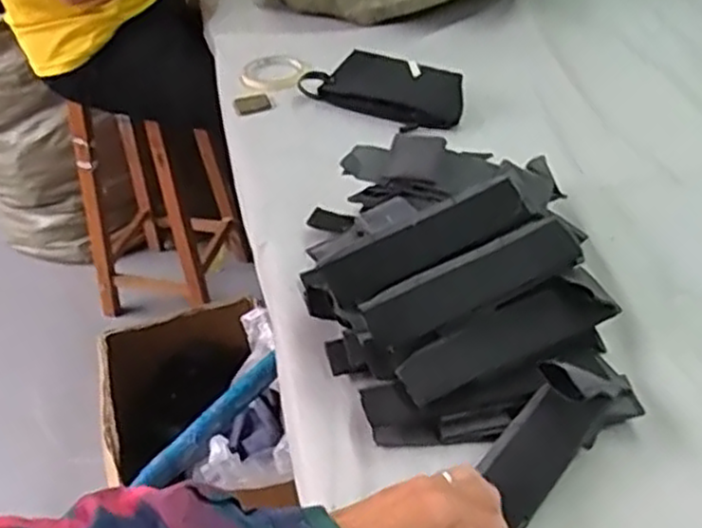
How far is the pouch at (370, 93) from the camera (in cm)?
94.0
